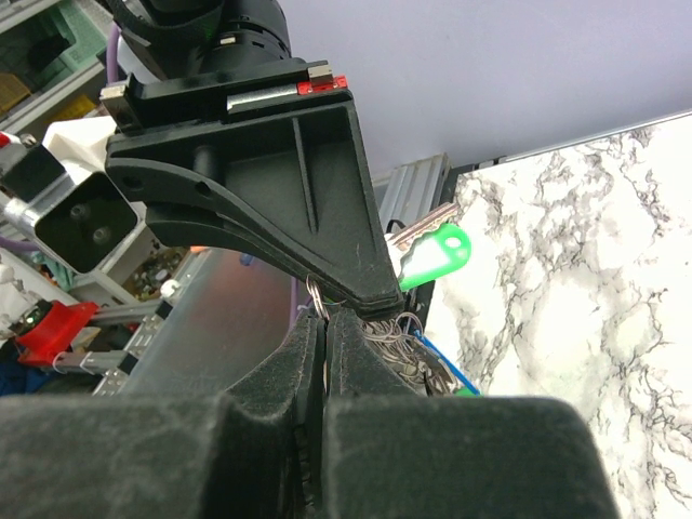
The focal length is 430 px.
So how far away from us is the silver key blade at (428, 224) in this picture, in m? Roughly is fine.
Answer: ~0.16 m.
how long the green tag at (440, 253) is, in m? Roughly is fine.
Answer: ~0.03 m.
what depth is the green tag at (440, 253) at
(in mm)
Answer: ~152 mm.
